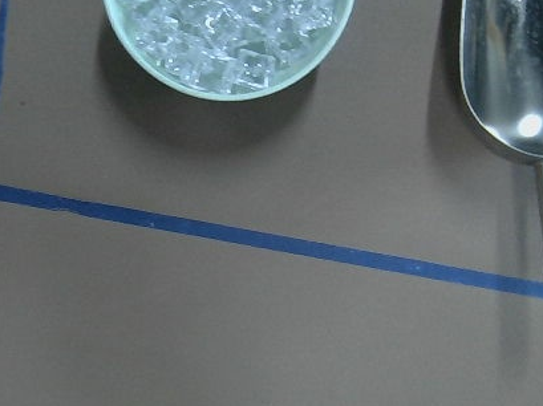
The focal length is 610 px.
The spot at x=294, y=195 appears at a camera distance of 38.7 centimeters.
The picture puts the ice bowl at x=227, y=3 at a depth of 34.8 centimeters.
Seen from the camera, the metal scoop at x=535, y=43 lies at a depth of 37.8 centimeters.
The picture puts the spot at x=133, y=186 at a depth of 37.9 centimeters.
From where the picture was taken, the spot at x=307, y=353 is about 38.6 centimeters away.
The camera is separated from the spot at x=292, y=235 by 38.7 centimeters.
The spot at x=343, y=4 has a depth from the camera of 34.0 centimeters.
The distance from the camera to the spot at x=85, y=275 comes out to 37.5 centimeters.
